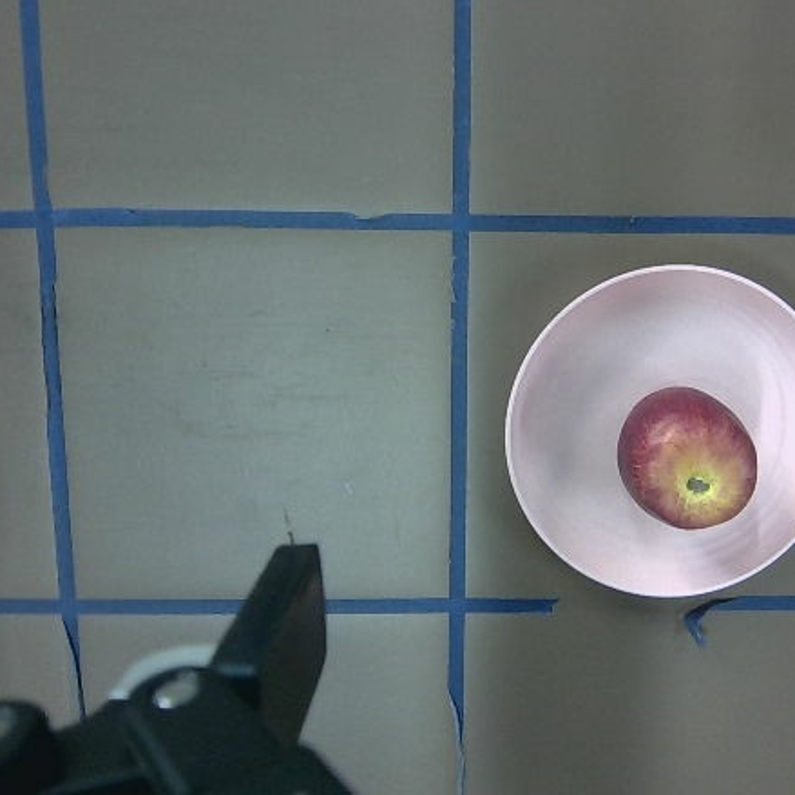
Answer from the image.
How far is the bowl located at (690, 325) from the end of the gripper fingers? (Unit: centimeters) No need to be exact.

36cm.

How far is the apple from the end of the gripper fingers? (Unit: centimeters) No need to be exact.

29cm.

